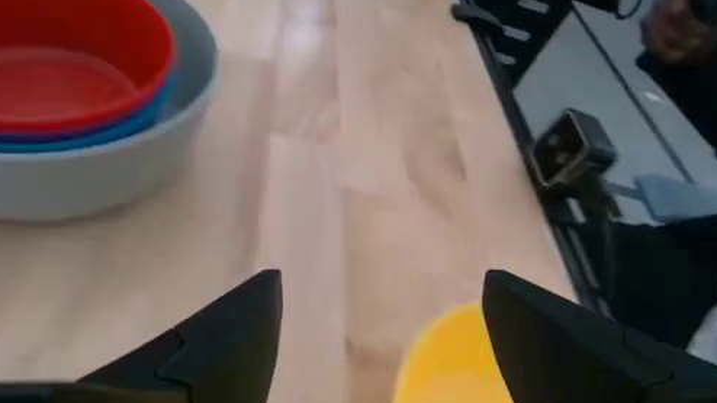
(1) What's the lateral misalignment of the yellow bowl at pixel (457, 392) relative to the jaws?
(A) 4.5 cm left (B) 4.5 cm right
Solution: B
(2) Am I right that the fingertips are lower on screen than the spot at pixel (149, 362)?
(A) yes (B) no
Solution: B
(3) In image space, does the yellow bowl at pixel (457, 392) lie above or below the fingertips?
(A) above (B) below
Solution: B
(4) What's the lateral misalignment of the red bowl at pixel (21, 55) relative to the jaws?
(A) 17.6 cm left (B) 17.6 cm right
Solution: A
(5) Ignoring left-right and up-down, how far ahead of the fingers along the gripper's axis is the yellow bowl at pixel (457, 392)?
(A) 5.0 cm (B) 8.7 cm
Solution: B
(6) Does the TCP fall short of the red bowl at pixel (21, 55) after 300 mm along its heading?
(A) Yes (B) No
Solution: B
